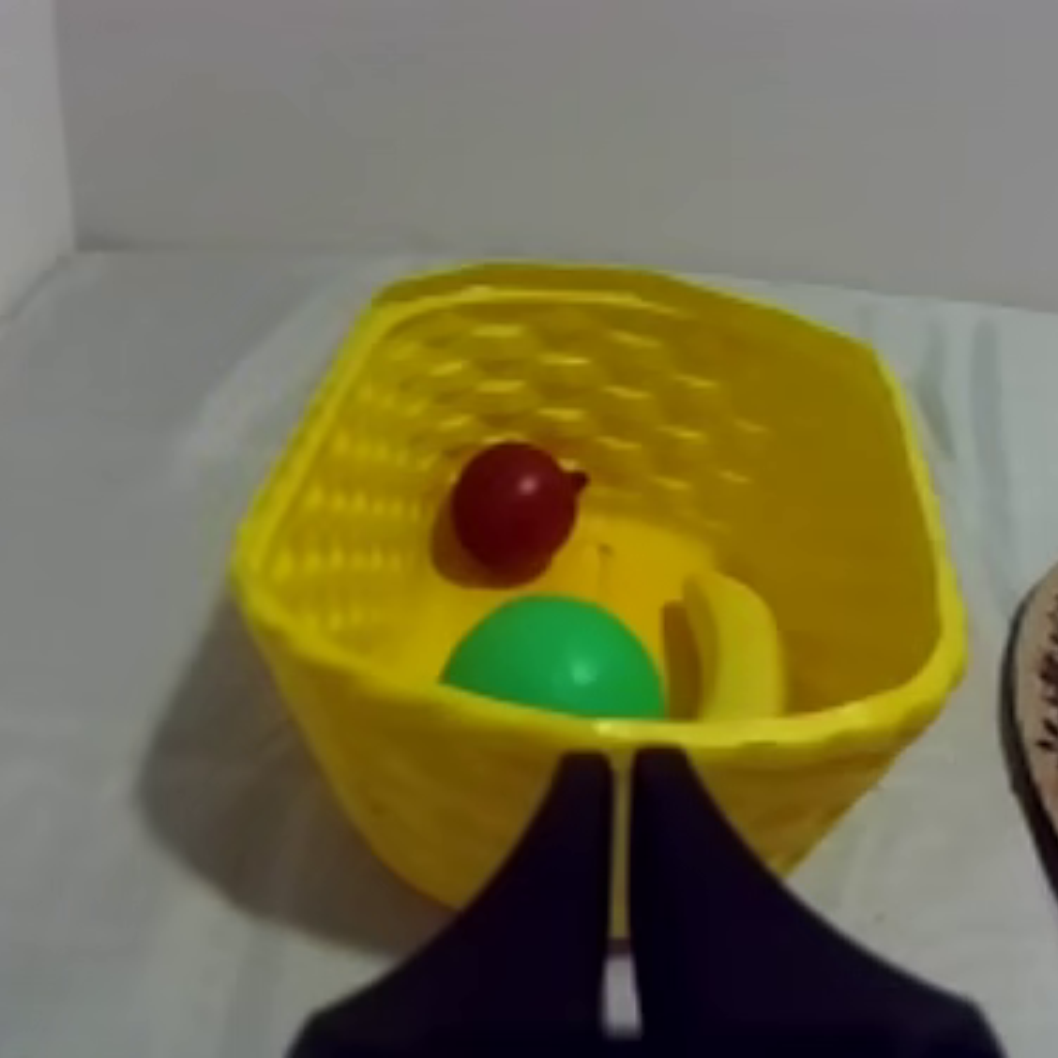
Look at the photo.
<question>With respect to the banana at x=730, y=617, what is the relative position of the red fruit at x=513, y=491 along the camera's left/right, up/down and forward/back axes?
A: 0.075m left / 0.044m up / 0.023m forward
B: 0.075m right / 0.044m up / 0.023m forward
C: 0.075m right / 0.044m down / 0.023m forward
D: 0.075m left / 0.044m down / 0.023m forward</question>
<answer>A</answer>
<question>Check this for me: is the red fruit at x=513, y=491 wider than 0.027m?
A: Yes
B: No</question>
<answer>A</answer>
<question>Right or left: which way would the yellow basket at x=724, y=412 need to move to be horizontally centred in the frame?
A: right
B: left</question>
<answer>B</answer>
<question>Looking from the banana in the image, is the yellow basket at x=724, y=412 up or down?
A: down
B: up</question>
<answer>B</answer>
